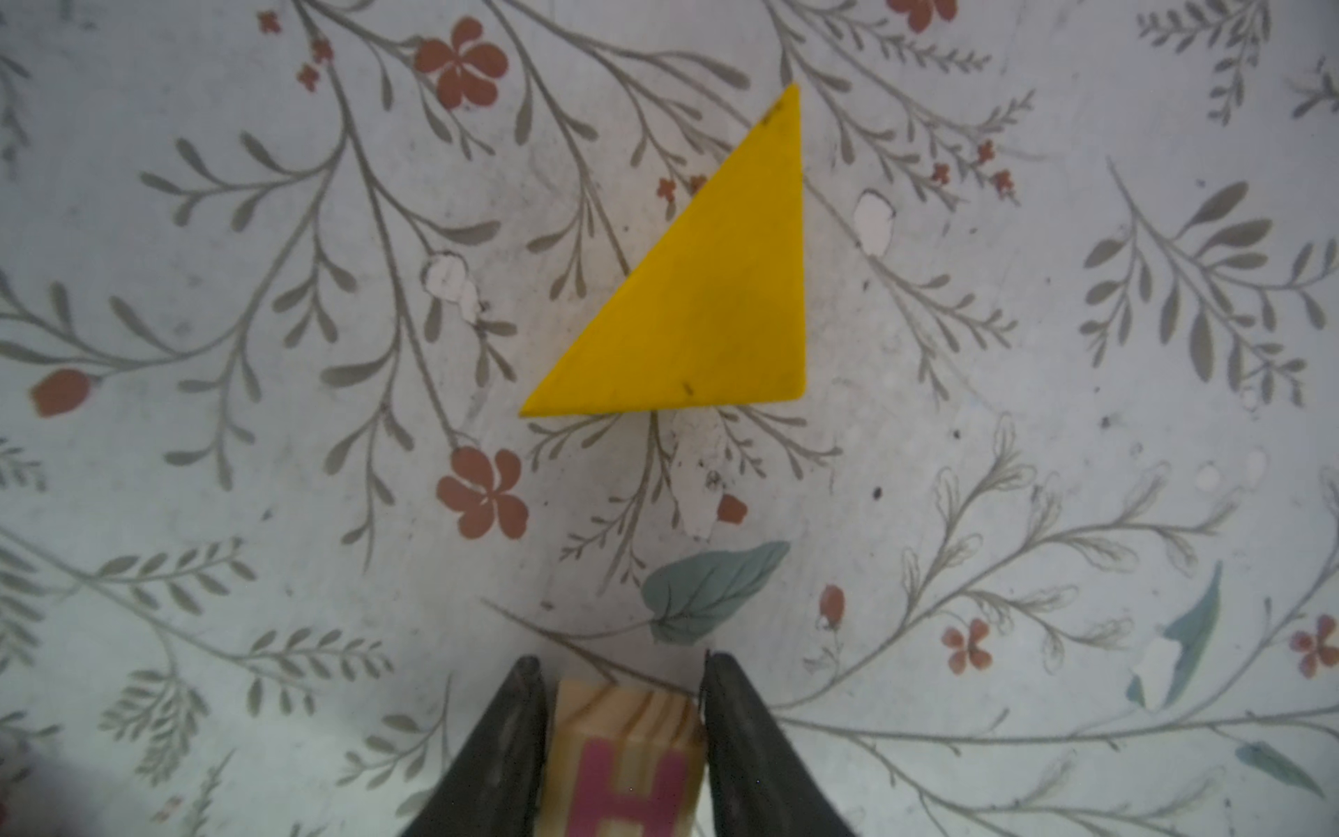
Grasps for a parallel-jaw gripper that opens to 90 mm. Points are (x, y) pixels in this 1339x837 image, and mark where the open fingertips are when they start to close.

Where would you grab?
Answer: [[618, 149], [776, 465]]

